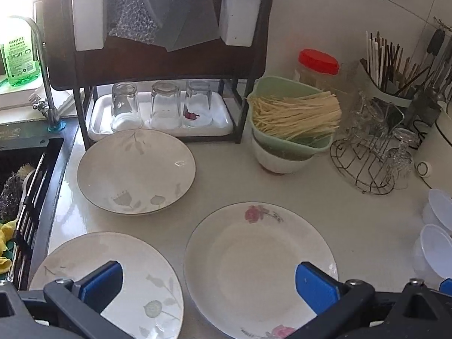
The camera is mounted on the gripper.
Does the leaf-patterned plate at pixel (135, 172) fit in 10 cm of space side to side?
no
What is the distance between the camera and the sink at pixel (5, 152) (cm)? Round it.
The sink at pixel (5, 152) sits about 46 cm away.
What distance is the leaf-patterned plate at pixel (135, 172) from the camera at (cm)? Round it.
45 cm, roughly.
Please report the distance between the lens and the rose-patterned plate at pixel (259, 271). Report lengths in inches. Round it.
It's roughly 14 in from the lens.
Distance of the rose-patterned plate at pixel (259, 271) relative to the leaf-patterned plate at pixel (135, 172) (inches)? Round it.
They're about 10 in apart.
